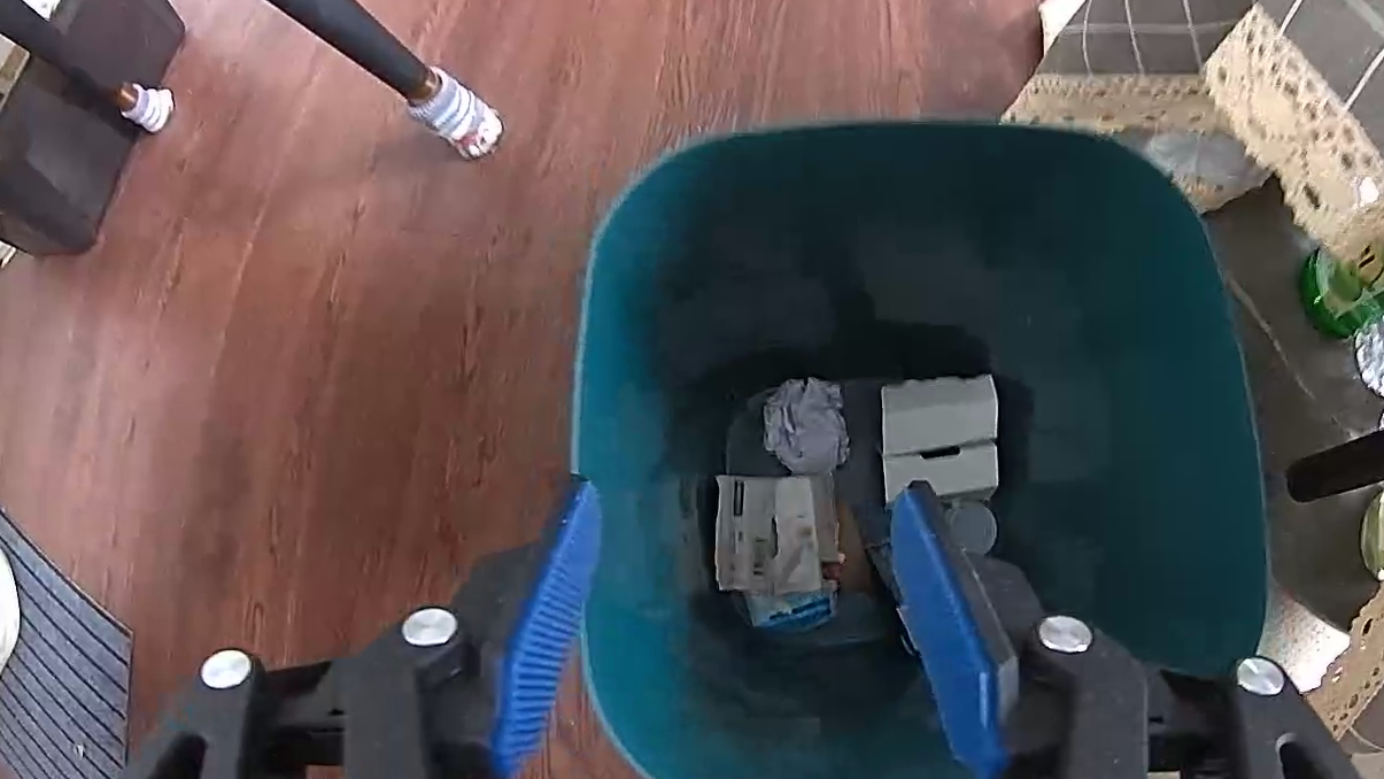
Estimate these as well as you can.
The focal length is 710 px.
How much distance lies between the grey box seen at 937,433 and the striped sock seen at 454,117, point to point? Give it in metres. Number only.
0.444
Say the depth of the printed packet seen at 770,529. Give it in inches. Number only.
17.1
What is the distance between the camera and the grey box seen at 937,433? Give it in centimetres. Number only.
42.3
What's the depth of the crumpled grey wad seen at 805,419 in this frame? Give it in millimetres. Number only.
450
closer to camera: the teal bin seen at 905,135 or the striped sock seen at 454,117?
teal bin
